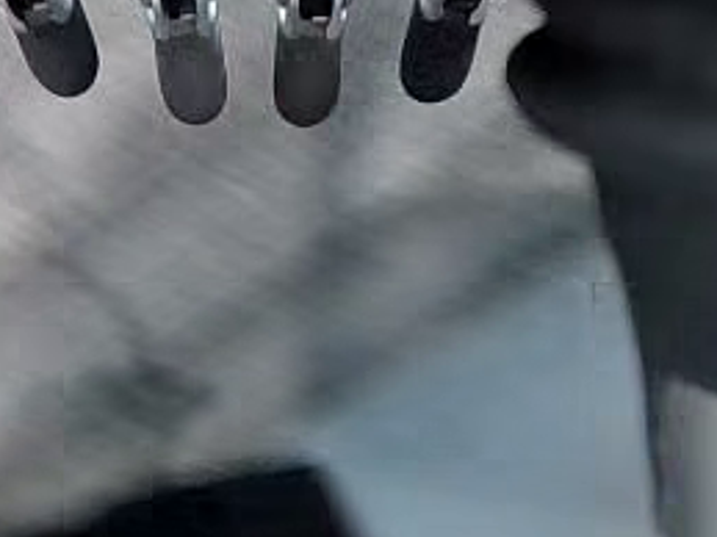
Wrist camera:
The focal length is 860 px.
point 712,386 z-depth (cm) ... 7.3
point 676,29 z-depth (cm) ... 5.6
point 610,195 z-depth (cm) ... 6.9
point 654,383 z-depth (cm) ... 8.0
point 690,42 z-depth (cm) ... 5.6
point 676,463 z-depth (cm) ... 8.1
